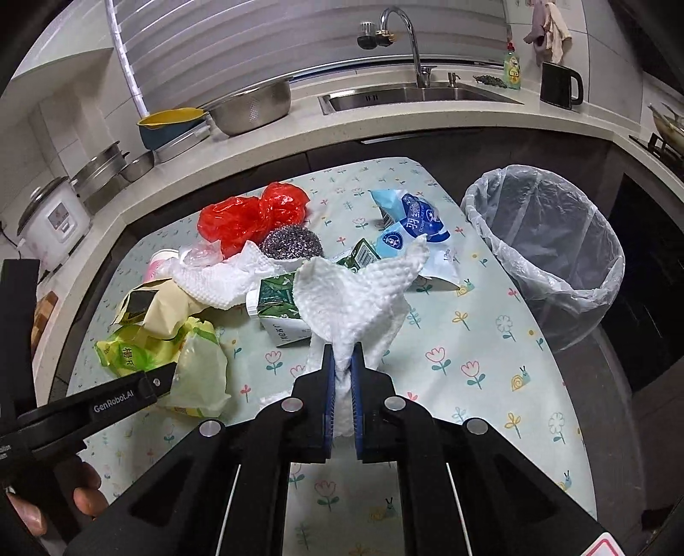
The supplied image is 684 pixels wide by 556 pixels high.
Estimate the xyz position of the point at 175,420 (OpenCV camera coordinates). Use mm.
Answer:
(-163, 128, 196)

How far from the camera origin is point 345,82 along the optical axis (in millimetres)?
796

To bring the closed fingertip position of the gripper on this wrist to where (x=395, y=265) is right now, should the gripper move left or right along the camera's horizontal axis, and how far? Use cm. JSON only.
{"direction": "right", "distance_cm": 2.3}

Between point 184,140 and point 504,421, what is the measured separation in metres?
1.048

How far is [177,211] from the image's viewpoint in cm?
51.7

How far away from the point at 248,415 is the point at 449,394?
0.160 meters

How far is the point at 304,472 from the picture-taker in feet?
0.510

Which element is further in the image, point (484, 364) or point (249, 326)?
point (249, 326)

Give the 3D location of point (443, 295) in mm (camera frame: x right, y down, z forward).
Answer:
(91, 7, 229)

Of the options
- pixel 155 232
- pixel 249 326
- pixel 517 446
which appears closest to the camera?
pixel 517 446

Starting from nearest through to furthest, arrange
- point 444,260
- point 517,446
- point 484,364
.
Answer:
point 517,446, point 484,364, point 444,260

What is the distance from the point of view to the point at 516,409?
0.491 feet

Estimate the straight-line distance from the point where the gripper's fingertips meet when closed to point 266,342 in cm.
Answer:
13.1

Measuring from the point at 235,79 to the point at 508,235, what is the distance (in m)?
1.090

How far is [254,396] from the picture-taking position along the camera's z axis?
0.203m

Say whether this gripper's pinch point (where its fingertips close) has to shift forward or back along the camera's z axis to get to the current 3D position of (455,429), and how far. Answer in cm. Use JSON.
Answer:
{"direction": "back", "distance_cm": 6.1}

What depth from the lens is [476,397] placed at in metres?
0.165

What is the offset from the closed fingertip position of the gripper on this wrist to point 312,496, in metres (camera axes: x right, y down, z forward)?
(-0.023, 0.109, 0.013)

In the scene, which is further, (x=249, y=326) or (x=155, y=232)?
(x=155, y=232)

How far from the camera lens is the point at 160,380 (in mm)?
135

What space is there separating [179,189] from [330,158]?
13.59 inches

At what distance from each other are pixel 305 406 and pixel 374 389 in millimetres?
24

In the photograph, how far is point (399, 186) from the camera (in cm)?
36.5

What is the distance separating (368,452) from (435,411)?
0.126 m

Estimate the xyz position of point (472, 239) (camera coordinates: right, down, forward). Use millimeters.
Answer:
(142, -53, 265)

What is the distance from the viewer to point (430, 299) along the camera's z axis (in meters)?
0.229

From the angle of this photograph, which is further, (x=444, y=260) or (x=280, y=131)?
(x=280, y=131)
